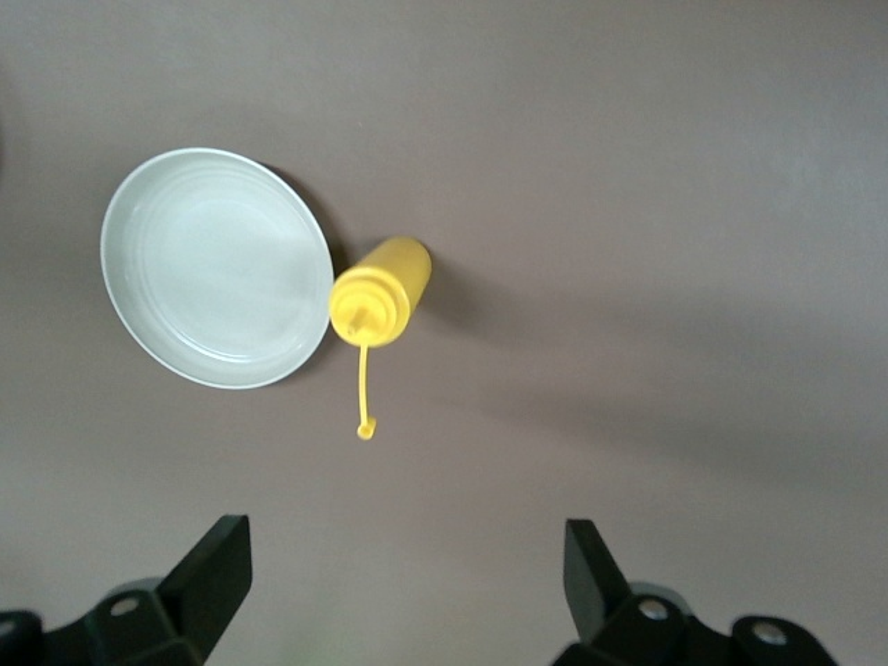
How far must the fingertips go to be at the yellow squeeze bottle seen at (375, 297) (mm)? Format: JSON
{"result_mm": 157}

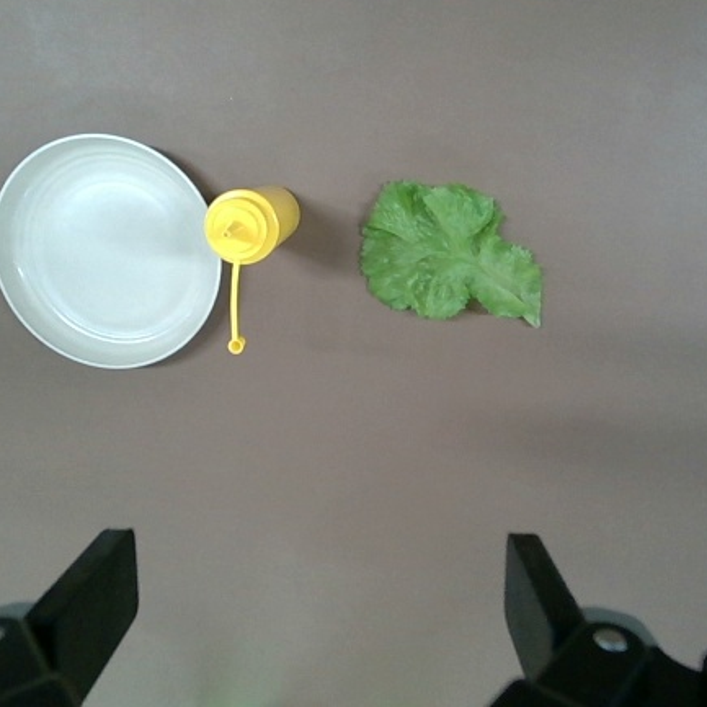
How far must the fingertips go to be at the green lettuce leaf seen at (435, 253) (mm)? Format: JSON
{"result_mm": 386}

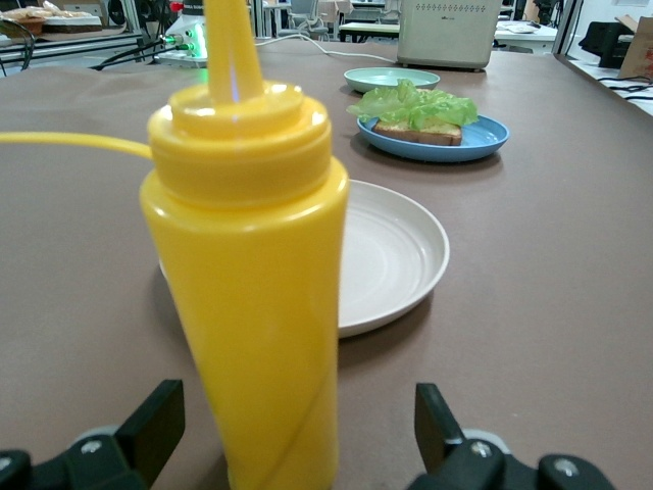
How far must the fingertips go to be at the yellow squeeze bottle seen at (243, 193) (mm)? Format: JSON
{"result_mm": 113}

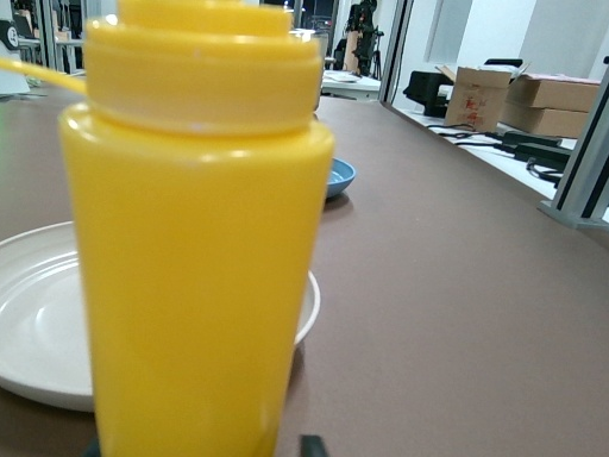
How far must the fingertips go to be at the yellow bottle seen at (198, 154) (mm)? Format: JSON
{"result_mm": 129}

